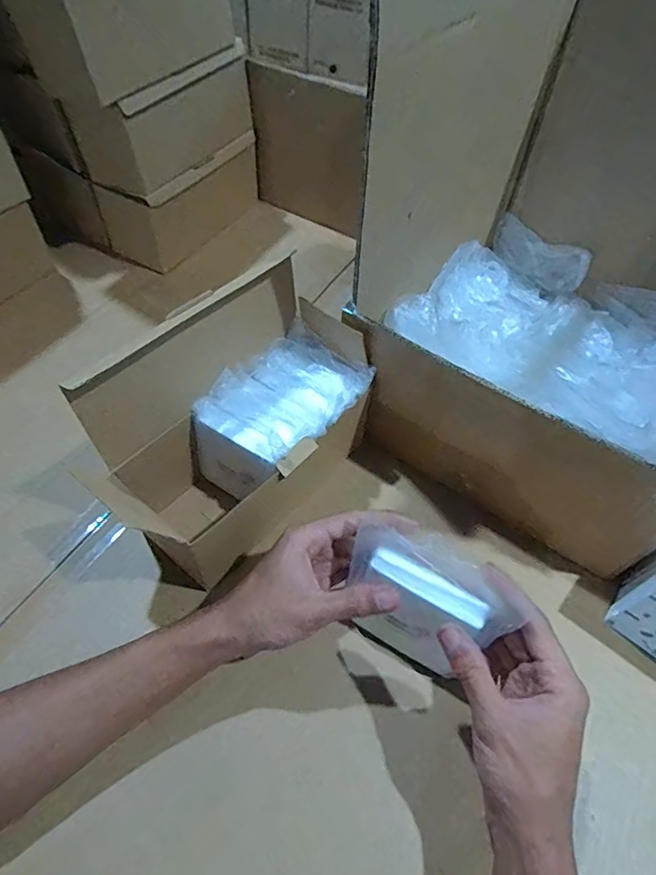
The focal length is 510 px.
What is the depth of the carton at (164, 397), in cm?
42.1
